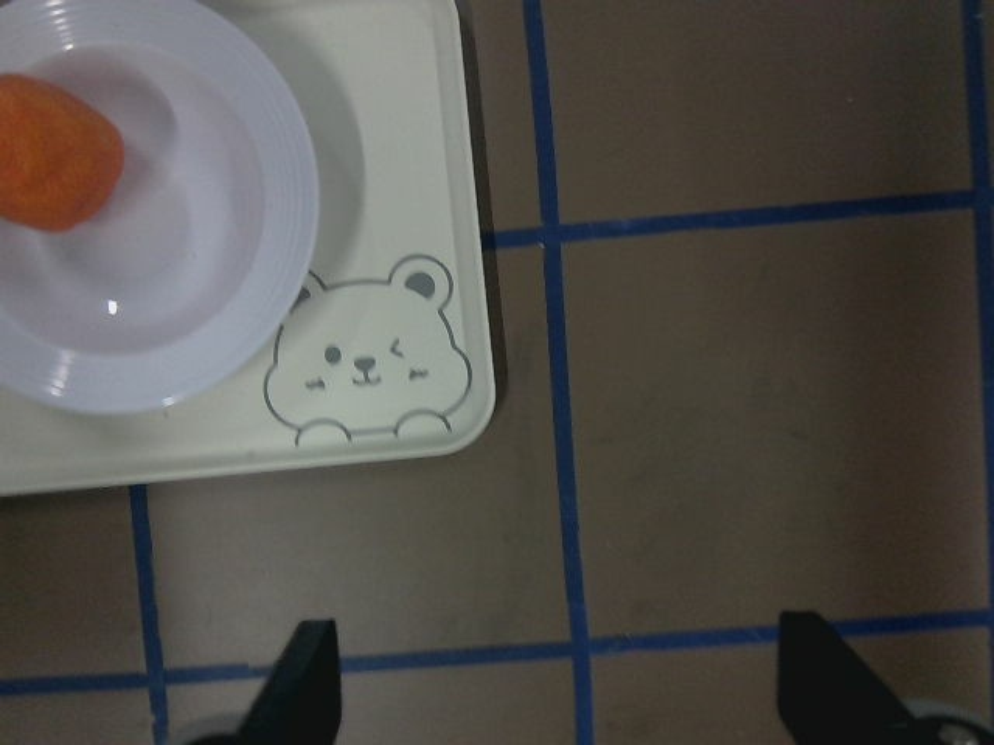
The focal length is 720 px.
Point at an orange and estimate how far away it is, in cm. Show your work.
Pixel: (59, 146)
Edges: (62, 90), (62, 230)
Size in pixels = 230 - 90 = 140 px
Physical size ~ 6.9 cm
Depth = focal length * physical size / size in pixels = 720 * 6.9 / 140 = 35.5 cm
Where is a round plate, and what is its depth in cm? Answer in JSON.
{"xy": [135, 309], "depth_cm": 40.5}
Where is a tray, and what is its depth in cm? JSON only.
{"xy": [378, 368], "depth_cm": 40.6}
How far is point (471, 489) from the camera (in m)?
0.412
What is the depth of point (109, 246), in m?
0.403
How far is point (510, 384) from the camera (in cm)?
40.7
